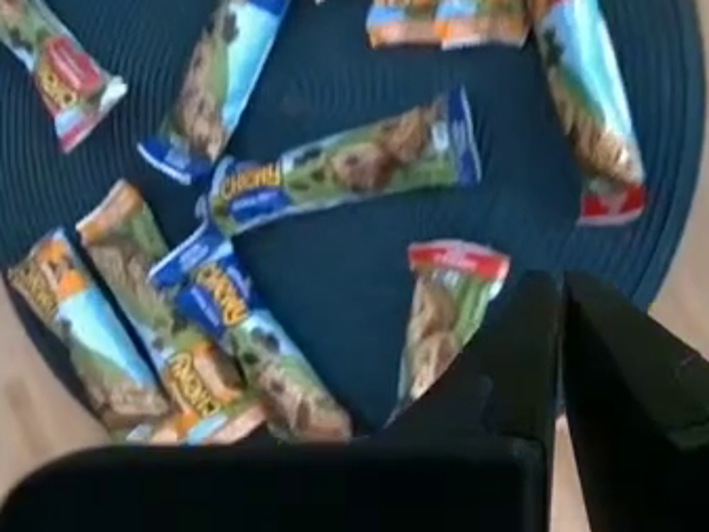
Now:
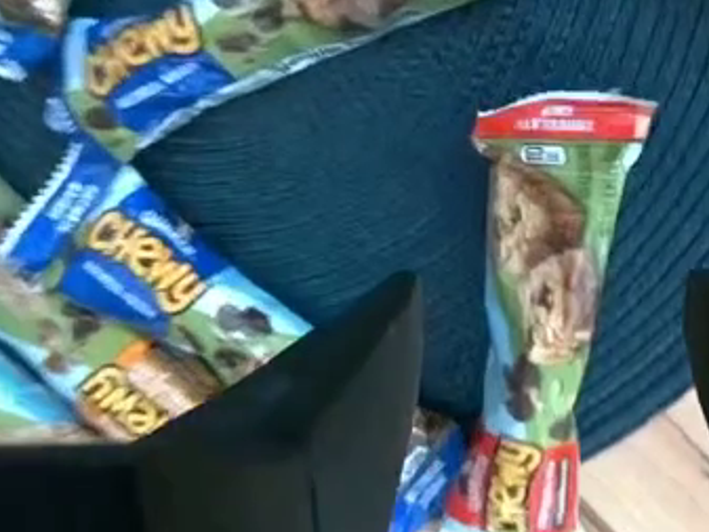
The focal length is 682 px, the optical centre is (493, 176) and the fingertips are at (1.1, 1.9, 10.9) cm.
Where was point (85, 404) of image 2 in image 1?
[166, 373]
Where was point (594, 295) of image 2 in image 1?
[452, 361]
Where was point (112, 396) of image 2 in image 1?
[182, 370]
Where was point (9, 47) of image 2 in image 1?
[188, 166]
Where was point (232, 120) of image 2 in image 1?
[287, 227]
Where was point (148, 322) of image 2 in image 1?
[213, 329]
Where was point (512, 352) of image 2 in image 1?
[404, 388]
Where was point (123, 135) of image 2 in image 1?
[230, 223]
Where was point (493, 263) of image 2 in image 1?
[408, 334]
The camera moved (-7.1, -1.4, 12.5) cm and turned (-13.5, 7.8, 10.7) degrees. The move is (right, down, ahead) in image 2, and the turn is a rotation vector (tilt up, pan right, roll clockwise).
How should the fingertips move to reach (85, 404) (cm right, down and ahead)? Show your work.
Same point in image 1: (166, 373)
Lens distortion: small
Without the rotation = (166, 373) rotated by (13.5, -7.8, -10.7) degrees = (94, 282)
Shift in y = 282 - 404 = -122 px
Pixels from centre = 282 - 176 = 106 px
Depth = (focal length * move down - pixels from centre * move ahead) / shift = (682 * (-1.4) - 106 * 12.5) / (-122) = (-954.8 - 1325) / (-122) = -2279.8 / (-122) = 18.7 cm
Right of the camera ~ -11.4 cm
Down from the camera ~ 6.4 cm
Offset = (right, down, depth) - fingertips = (-11.4, 6.4, 18.7) - (1.1, 1.9, 10.9) = (-12.5, 4.5, 7.8) cm
Between the fingers? no
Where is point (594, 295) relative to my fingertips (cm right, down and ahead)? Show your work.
Same point in image 1: (452, 361)
Lens distortion: small
Without the rotation = (452, 361) rotated by (13.5, -7.8, -10.7) degrees = (381, 211)
Shift in x = 381 - 594 = -213 px
Pixels from centre = 381 - 493 = -112 px
Depth = (focal length * move right - pixels from centre * move ahead) / shift = (682 * (-7.1) - (-112) * 12.5) / (-213) = (-4842.2 - (-1400)) / (-213) = -3442.2 / (-213) = 16.2 cm
Right of the camera = (x - centre x) * depth / focal length = (594 - 493) * 16.2 / 682 = 2.4 cm
Down from the camera = (y - centre y) * depth / focal length = (295 - 176) * 16.2 / 682 = 2.8 cm
Offset = (right, down, depth) - fingertips = (2.4, 2.8, 16.2) - (1.1, 1.9, 10.9) = (1.3, 0.9, 5.3) cm
Between the fingers? no
